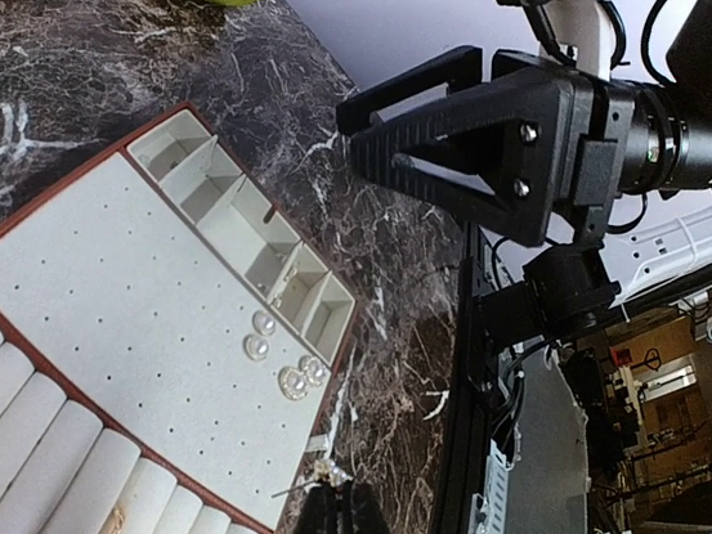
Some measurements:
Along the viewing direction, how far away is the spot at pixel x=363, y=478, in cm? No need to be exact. The camera is 24 centimetres from the spot at pixel x=363, y=478.
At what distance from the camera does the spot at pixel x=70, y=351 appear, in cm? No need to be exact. Around 12 centimetres.
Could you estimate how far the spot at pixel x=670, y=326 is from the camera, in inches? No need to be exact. The camera is 149 inches from the spot at pixel x=670, y=326.
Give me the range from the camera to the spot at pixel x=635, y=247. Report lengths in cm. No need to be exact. Looks like 37 centimetres.
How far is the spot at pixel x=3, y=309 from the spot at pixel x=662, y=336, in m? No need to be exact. My estimate is 5.00 metres.
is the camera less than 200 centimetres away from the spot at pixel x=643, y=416 nope
